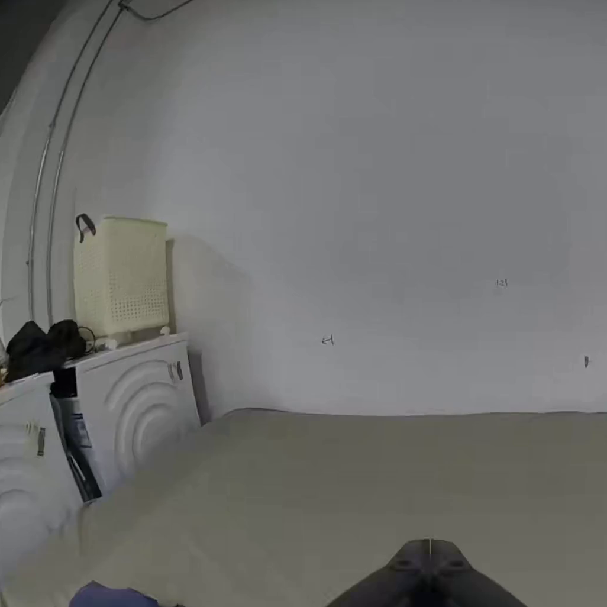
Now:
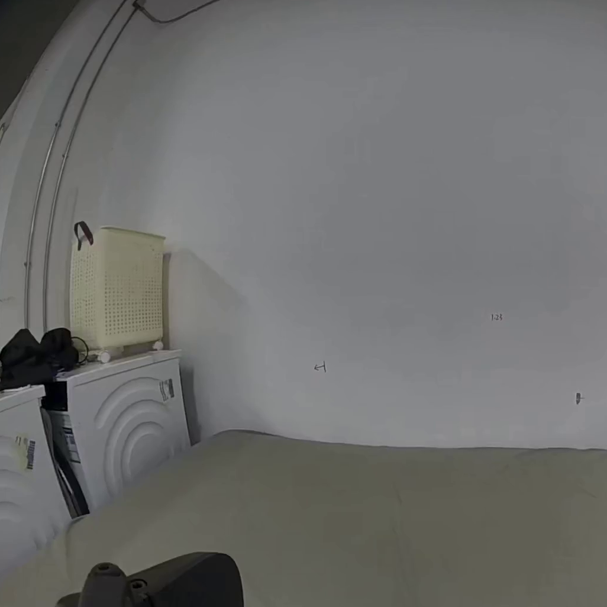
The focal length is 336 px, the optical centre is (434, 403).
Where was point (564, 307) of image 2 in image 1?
[569, 272]
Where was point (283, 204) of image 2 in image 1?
[284, 183]
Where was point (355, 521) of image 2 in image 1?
[369, 483]
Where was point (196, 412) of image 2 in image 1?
[206, 392]
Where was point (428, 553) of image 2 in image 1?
[443, 510]
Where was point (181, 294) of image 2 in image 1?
[186, 278]
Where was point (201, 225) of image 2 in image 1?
[203, 209]
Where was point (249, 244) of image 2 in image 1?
[252, 224]
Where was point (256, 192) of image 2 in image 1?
[256, 173]
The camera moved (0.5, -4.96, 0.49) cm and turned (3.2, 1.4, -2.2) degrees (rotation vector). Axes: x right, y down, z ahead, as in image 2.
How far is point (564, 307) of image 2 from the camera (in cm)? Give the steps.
Same point in image 1: (569, 272)
Lens distortion: too large to triangulate
Estimated depth ~ 114.2 cm
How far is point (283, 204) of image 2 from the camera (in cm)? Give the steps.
Same point in image 1: (284, 183)
Lens distortion: too large to triangulate
Estimated depth ~ 105.4 cm
